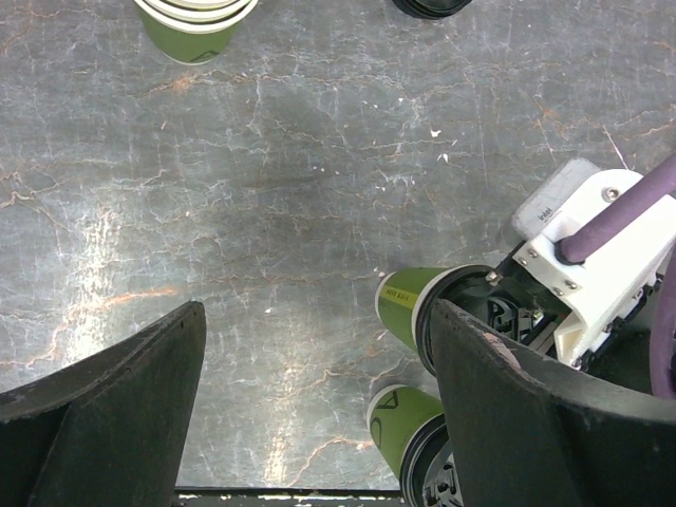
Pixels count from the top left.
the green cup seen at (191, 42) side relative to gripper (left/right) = Left.
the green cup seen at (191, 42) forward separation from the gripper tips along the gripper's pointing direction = 219 millimetres.
